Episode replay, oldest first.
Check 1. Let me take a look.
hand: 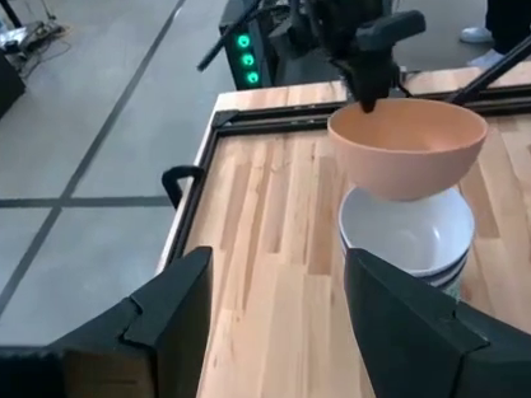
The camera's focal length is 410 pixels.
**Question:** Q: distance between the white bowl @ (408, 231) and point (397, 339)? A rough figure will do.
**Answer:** about 51cm

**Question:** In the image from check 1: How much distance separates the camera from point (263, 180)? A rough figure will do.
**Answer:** about 87cm

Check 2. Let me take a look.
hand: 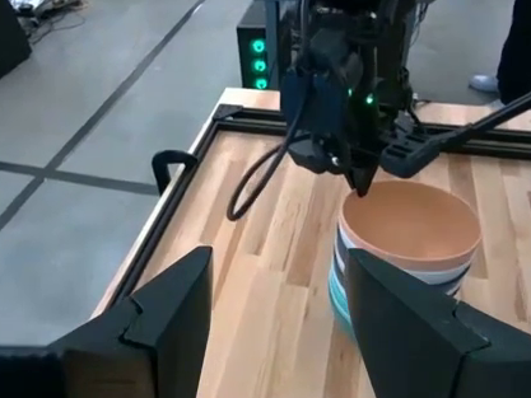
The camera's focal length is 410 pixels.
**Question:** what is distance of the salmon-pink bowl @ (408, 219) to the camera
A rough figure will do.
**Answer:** about 50cm

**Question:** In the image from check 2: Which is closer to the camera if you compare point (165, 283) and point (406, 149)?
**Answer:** point (165, 283)

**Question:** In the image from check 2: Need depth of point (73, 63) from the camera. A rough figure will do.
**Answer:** about 330cm

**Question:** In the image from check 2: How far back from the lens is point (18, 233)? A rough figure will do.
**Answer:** about 196cm

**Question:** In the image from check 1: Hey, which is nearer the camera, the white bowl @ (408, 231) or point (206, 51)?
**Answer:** the white bowl @ (408, 231)

